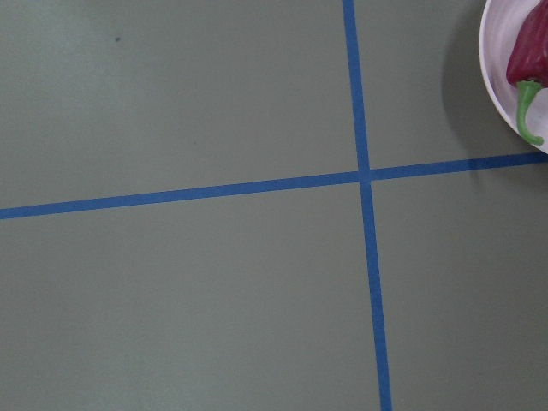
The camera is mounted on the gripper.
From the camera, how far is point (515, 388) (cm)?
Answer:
Point (515, 388) sits about 34.6 cm away.
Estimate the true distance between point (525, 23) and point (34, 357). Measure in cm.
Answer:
About 54.0 cm, straight-line.
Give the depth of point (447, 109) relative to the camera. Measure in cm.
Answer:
Looks like 35.0 cm.
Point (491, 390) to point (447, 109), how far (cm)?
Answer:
About 25.1 cm apart.
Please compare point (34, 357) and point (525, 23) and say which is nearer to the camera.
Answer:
Point (525, 23) is closer to the camera.
